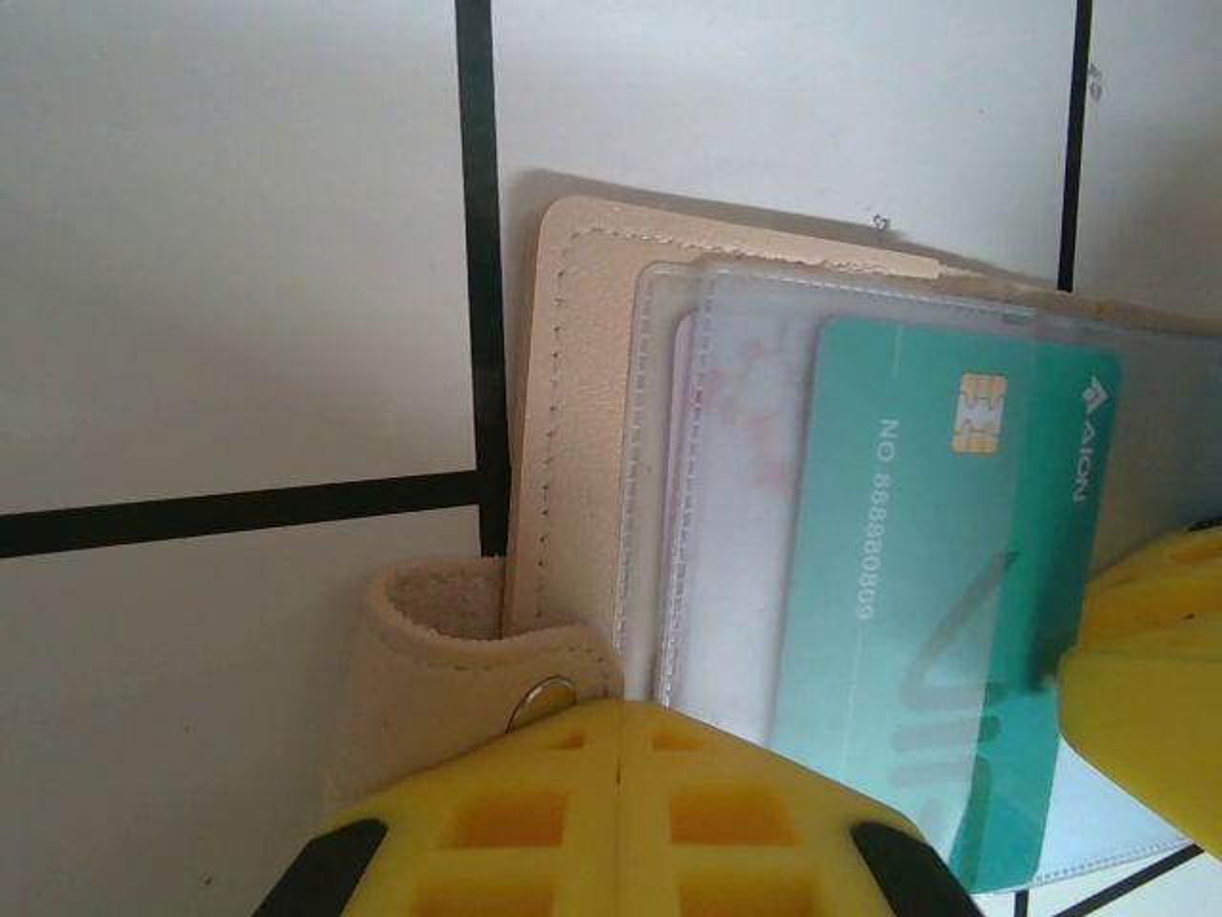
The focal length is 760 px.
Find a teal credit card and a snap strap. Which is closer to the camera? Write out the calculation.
Teal credit card: pixel (936, 575), depth ≈ 10.6 cm
Snap strap: pixel (449, 640), depth ≈ 7.6 cm
Comparison: 7.6 < 10.6
Answer: snap strap
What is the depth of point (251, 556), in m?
0.077
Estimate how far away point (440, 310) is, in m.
0.081
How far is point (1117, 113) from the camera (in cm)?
12.4
